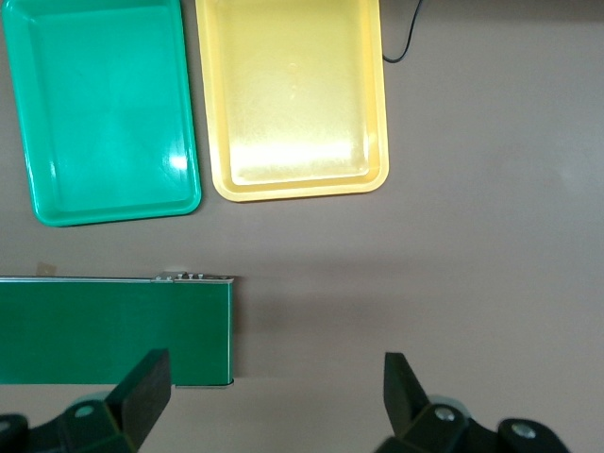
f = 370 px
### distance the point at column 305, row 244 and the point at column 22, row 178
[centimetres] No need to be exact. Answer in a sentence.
The 3D distance between the point at column 305, row 244 and the point at column 22, row 178 comes to 45 centimetres.

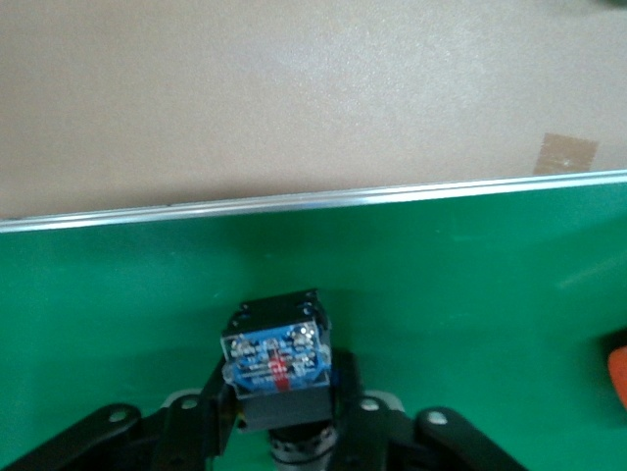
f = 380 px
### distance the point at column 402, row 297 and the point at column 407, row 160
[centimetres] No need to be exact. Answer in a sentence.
The 3D distance between the point at column 402, row 297 and the point at column 407, row 160 comes to 9 centimetres.

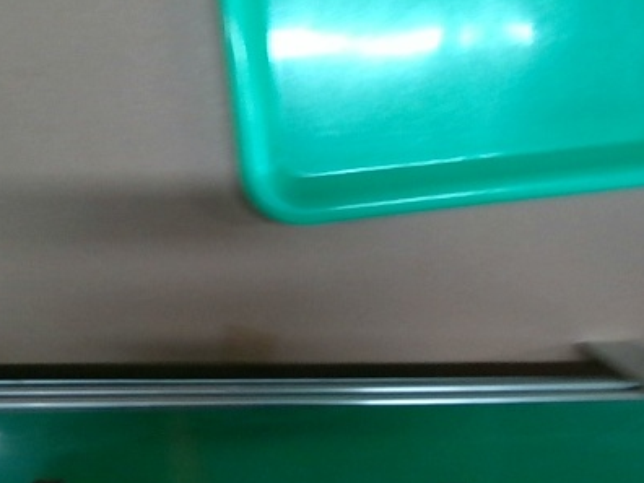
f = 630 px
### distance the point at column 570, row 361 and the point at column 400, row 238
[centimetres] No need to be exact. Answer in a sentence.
The 3D distance between the point at column 570, row 361 and the point at column 400, row 238 comes to 12 centimetres.

